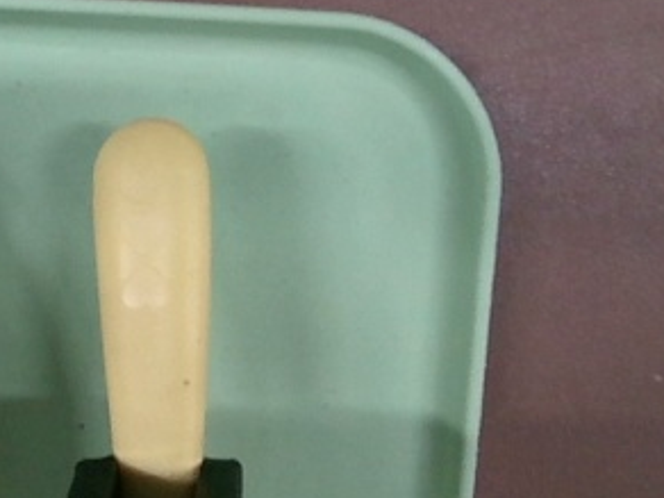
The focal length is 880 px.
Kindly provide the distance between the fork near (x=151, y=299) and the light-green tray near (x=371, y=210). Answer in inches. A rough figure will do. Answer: Approx. 3 inches.
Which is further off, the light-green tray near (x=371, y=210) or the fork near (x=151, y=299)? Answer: The light-green tray.
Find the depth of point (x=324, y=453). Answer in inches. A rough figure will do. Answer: Approx. 8 inches.
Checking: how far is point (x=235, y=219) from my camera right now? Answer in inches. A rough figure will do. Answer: Approx. 7 inches.
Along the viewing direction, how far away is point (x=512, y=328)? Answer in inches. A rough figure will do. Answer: Approx. 8 inches.
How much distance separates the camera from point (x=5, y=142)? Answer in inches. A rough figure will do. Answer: Approx. 7 inches.
